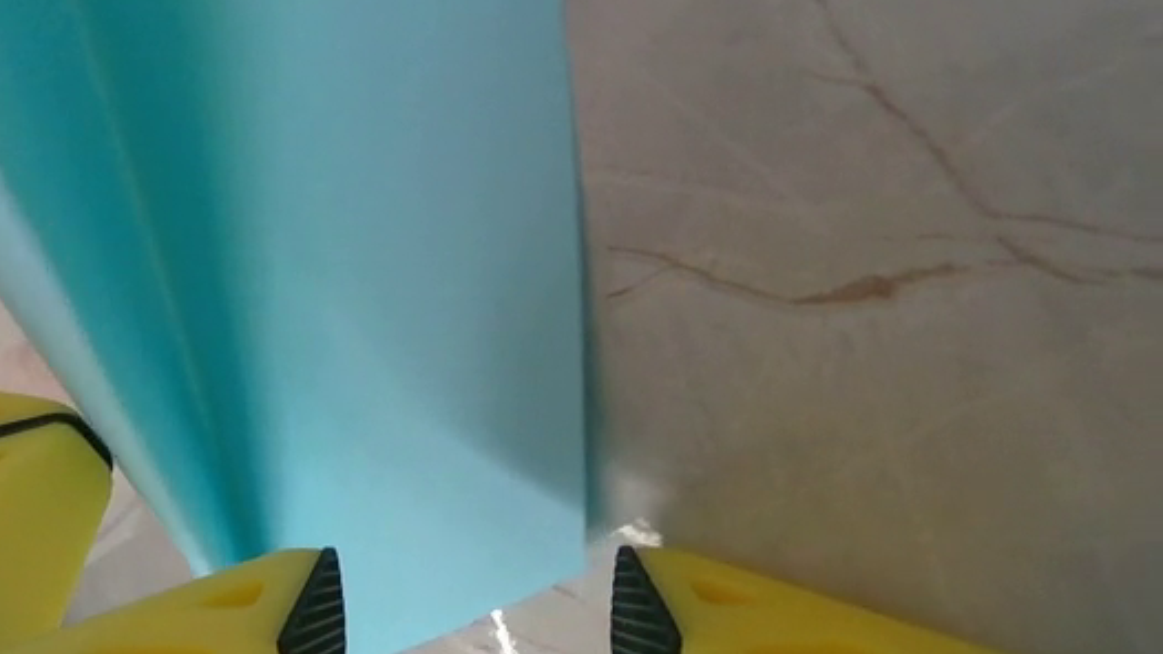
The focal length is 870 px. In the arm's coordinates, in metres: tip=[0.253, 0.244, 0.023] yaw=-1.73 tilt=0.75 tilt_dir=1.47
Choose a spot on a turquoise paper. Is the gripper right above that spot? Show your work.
Turquoise paper: pixel (195, 5)
Going straight down, the gripper lands at: (559, 518)
Gap right in the picture ≈ -0.048 m
Gap up in the picture ≈ 0.055 m
Picture right, in the arm's axes = (cos(yaw), sin(yaw)) = (cos(-1.73), sin(-1.73)) = (-0.159, -0.987)
Picture up, in the arm's axes = (-sin(yaw), cos(yaw)) = (0.987, -0.159)
Move = gap right * picture right + gap up * picture up = -0.048 * (-0.159, -0.987) + 0.055 * (0.987, -0.159) = (0.062, 0.039) m
Goal = tip + move = (0.253, 0.244) + (0.062, 0.039) = (0.315, 0.283) m
Distance to move = sqrt(0.062^2 + 0.039^2) = 0.073 m
Lined up (within 0.02 m)? 0.073 >= 0.02, so no
